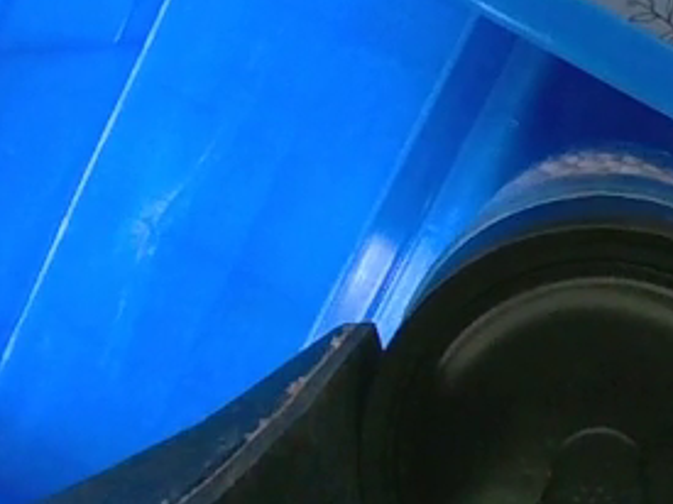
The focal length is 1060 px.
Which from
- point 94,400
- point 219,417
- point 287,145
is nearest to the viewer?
point 219,417

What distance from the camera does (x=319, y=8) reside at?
26.6cm

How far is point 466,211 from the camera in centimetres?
26.3

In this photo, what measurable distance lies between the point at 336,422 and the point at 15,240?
0.560 ft

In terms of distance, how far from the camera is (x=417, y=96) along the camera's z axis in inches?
10.36

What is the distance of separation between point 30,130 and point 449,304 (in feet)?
0.493

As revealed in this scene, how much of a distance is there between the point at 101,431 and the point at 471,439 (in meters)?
0.187

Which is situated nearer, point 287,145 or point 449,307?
point 449,307

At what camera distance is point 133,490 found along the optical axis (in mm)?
95

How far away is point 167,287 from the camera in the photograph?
0.290 m

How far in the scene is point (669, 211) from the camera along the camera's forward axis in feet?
0.436

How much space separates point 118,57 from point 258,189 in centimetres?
4.5

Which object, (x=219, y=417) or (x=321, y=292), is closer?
(x=219, y=417)

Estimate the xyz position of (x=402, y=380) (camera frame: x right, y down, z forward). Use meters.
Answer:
(0.009, 0.016, 0.134)

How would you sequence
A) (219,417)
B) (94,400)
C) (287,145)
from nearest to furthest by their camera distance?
1. (219,417)
2. (287,145)
3. (94,400)

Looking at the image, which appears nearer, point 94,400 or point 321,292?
point 321,292

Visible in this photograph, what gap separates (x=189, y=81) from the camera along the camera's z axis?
0.915 feet

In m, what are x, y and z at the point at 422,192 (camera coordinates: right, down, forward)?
(0.022, -0.015, 0.266)

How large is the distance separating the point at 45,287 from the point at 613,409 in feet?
0.662

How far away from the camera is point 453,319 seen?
0.431ft

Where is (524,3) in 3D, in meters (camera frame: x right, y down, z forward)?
(0.031, -0.041, 0.173)

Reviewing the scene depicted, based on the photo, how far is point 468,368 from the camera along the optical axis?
0.430 feet

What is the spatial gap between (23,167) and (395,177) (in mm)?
83
